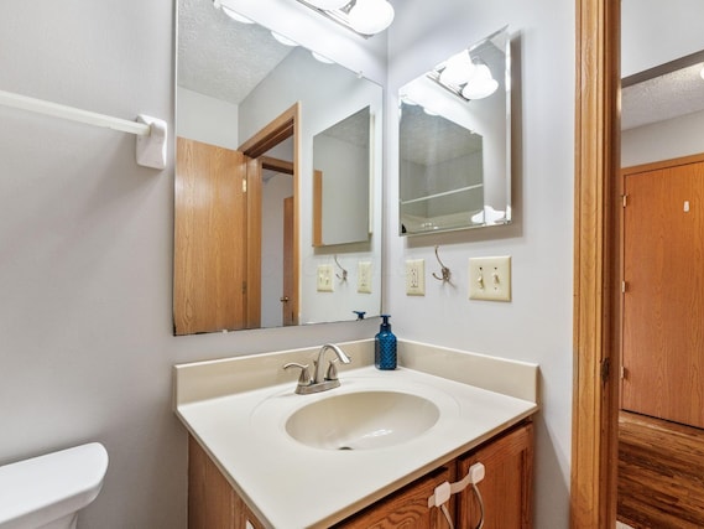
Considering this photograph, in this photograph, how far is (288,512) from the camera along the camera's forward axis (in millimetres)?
449

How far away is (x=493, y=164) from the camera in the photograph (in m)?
0.99

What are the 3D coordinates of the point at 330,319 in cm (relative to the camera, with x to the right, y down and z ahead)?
(-8, 19, 114)

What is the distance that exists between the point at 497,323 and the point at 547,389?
20cm

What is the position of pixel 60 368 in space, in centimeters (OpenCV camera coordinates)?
(-61, 22, 67)

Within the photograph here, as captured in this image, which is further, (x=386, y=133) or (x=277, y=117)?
(x=386, y=133)

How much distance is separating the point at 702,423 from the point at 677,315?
0.74 metres

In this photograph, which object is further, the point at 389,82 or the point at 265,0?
the point at 389,82

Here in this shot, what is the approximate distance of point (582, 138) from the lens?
32.6 inches

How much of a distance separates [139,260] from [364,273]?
743 millimetres

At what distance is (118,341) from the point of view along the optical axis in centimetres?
73

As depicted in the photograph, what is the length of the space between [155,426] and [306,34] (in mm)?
1226

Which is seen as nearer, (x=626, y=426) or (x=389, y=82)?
(x=389, y=82)

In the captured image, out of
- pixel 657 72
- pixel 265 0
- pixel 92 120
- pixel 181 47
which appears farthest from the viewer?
pixel 657 72

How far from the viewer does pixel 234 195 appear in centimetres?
94

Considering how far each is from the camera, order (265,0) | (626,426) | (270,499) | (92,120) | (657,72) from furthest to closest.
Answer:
(626,426) → (657,72) → (265,0) → (92,120) → (270,499)

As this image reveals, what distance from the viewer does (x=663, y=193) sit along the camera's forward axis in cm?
263

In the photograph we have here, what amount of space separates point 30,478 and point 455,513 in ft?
2.58

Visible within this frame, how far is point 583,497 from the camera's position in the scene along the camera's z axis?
80 centimetres

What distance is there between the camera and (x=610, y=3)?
81 cm

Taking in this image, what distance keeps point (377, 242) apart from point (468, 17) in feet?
2.54

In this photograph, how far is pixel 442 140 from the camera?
1.12m

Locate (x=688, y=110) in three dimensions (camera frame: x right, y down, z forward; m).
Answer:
(2.37, -1.09, 2.49)
